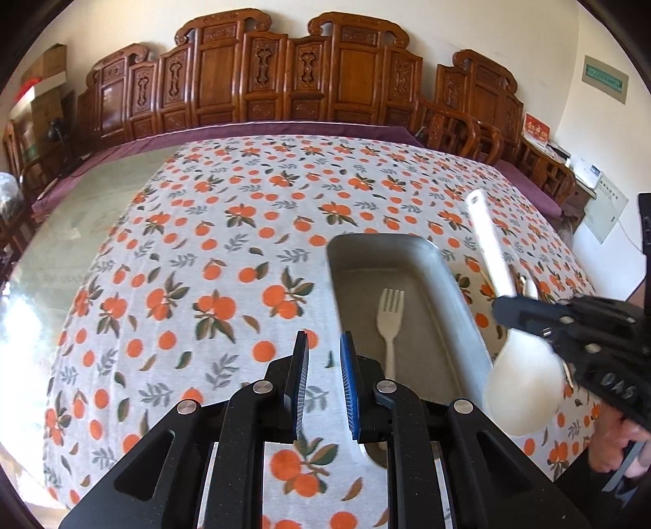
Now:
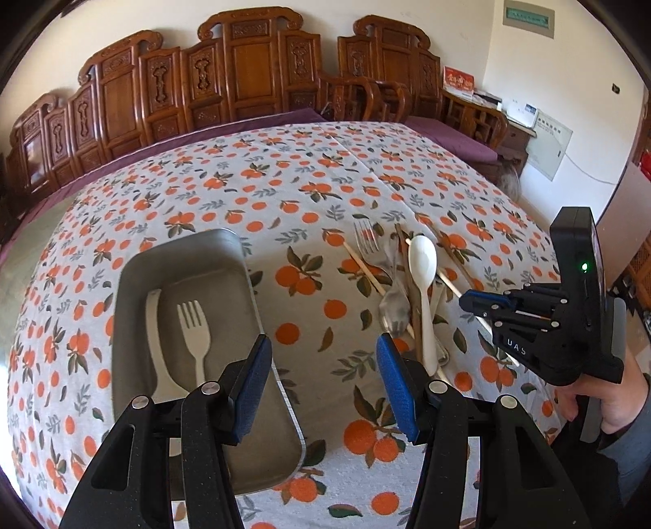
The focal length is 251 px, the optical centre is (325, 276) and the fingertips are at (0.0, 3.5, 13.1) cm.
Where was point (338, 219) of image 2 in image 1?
[473, 250]
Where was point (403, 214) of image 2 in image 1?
[512, 257]
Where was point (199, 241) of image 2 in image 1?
[398, 242]
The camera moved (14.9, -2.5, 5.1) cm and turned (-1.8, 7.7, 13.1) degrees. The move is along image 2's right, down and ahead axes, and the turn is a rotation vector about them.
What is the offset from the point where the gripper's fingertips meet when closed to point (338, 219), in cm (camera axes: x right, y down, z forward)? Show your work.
Match in image 1: (473, 250)
Lens distortion: too large to triangulate
Depth ~ 31.3 cm
Right of the camera ~ 1.7 cm
Down from the camera ~ -7.3 cm
Offset = (right, down, depth) - fingertips = (1.7, -7.3, 31.3) - (0.0, 3.5, 13.1) = (1.7, -10.8, 18.2) cm
If I closed now, would that point be between the fingertips? no
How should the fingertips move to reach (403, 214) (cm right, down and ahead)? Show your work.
Match in image 1: (512, 257)
Lens distortion: too large to triangulate
Depth ~ 33.0 cm
Right of the camera ~ 10.9 cm
Down from the camera ~ -8.7 cm
Offset = (right, down, depth) - fingertips = (10.9, -8.7, 33.0) - (0.0, 3.5, 13.1) = (10.9, -12.2, 19.9) cm
If I closed now, would that point be between the fingertips? no
